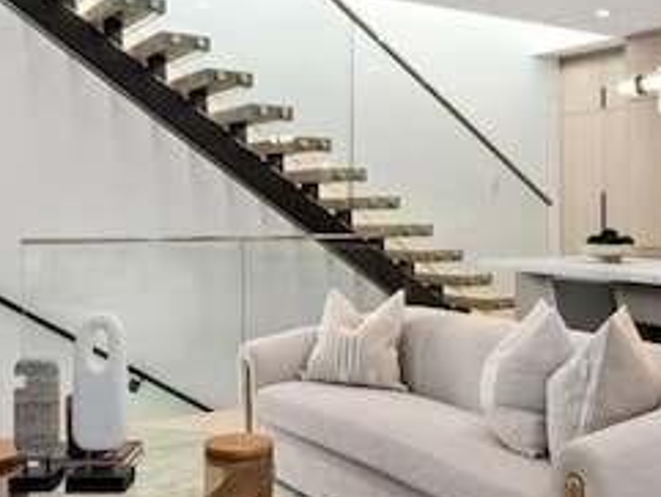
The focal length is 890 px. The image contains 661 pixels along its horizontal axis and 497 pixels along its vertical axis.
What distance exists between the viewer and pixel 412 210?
22.0 ft

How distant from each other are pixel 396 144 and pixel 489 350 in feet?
10.1

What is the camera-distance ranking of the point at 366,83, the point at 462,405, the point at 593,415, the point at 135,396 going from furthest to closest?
the point at 366,83
the point at 135,396
the point at 462,405
the point at 593,415

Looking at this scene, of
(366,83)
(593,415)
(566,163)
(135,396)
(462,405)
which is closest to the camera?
(593,415)

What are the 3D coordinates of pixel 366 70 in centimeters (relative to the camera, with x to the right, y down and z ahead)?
(27, -131, 649)

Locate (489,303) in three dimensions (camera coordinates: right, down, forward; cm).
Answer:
(123, 41, 679)

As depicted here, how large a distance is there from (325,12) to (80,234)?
2.27m

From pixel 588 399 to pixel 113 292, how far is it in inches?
137

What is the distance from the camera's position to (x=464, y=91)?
7294mm

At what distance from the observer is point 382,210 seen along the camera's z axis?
6518mm

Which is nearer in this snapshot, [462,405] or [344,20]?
[462,405]

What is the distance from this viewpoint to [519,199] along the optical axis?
7446 millimetres

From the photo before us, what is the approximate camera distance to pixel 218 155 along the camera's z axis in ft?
20.4

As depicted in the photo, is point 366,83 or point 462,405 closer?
point 462,405

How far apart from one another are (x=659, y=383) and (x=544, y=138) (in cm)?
548

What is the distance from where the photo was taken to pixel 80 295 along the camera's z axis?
5491 millimetres

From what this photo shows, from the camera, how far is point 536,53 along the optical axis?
813cm

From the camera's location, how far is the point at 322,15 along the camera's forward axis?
20.6 feet

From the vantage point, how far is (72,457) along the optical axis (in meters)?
3.01

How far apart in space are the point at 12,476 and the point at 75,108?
3.50 metres

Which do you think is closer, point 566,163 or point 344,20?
point 344,20

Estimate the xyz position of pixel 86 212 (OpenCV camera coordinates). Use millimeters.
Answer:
(-1604, -243, 6047)

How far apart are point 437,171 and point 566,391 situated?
413 cm
